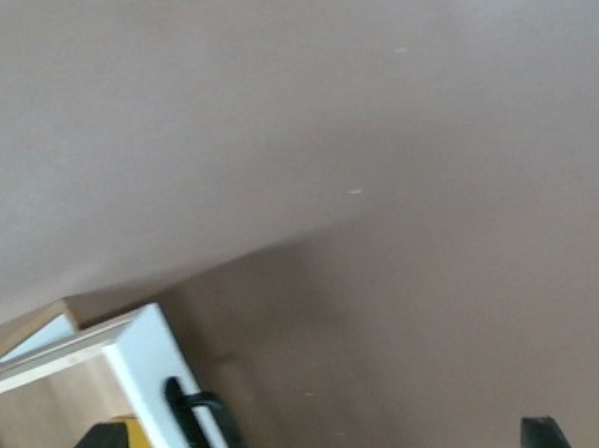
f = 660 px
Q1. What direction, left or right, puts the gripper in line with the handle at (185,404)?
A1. left

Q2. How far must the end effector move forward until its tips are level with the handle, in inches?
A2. about 13.5 inches

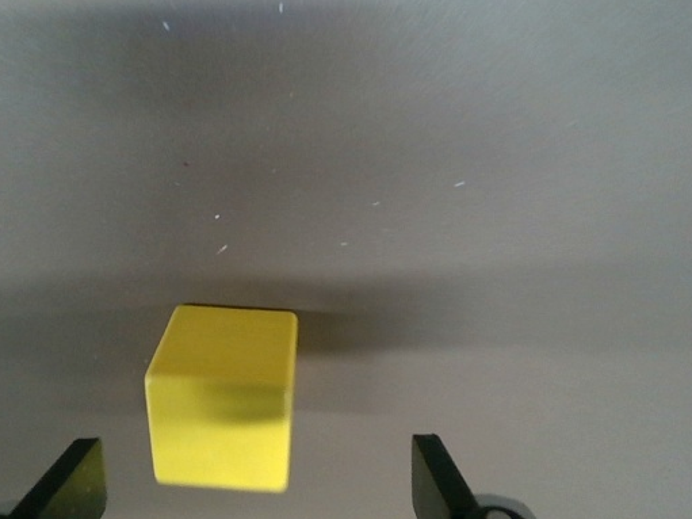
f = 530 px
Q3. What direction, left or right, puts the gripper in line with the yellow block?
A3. left

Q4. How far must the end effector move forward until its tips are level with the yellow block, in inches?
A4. about 0.8 inches

